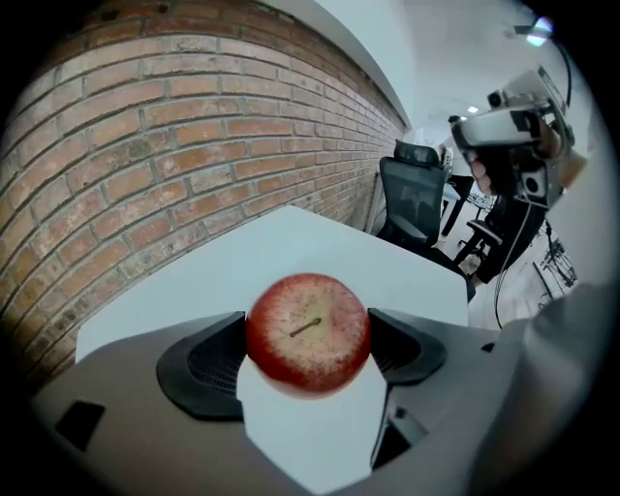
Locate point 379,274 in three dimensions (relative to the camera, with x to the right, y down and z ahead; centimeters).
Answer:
(14.3, 6.0, 27.0)

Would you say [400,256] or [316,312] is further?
[400,256]

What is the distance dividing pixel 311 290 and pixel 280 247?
0.920 feet

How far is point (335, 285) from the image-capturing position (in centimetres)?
7.7

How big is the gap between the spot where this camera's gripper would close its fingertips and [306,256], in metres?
0.210

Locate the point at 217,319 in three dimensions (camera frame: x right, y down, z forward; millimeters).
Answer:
(-44, 37, 60)

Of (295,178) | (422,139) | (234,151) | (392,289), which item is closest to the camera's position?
(392,289)

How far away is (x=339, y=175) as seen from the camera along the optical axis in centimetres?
75.7

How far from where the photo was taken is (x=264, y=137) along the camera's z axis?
35.6cm

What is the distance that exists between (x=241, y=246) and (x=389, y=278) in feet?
1.126

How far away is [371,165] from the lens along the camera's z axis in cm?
109.8

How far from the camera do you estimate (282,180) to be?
1.559ft

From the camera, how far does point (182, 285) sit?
24.5cm

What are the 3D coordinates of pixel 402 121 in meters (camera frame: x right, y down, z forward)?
(1.415, -1.833, 1.545)

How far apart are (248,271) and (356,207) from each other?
3.539ft

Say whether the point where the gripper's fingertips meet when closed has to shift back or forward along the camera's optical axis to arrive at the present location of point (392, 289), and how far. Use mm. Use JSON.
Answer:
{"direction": "forward", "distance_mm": 132}

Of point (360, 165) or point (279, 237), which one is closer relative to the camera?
point (279, 237)

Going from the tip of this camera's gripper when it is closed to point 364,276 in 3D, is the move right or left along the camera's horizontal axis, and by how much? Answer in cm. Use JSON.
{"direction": "right", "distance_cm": 10.4}

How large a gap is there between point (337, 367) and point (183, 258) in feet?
1.354

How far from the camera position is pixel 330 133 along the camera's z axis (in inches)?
22.00

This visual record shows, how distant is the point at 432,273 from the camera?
0.852ft

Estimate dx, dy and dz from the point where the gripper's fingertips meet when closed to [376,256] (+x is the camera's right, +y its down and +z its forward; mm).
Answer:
(148, -27, 201)

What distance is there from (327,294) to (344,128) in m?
0.848

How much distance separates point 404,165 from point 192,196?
1081 mm

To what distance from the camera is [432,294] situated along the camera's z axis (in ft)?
0.729

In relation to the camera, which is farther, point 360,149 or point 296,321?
point 360,149

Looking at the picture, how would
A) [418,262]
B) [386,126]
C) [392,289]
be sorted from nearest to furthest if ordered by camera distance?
[392,289] < [418,262] < [386,126]
